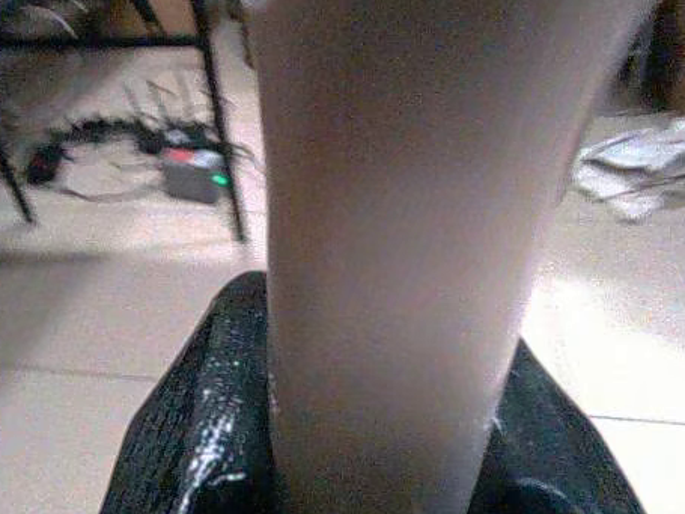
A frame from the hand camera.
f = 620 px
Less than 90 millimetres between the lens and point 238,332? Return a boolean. True
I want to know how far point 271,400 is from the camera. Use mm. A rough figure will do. Approx. 61 millimetres.
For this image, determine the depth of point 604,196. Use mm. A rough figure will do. Approx. 1267 millimetres.
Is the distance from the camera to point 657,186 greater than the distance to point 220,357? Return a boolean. True
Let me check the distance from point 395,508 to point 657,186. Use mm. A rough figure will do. Approx. 1362 millimetres.
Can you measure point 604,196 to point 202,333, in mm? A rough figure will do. Approx. 1320 millimetres.
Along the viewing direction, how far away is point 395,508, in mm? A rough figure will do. Approx. 58 millimetres.
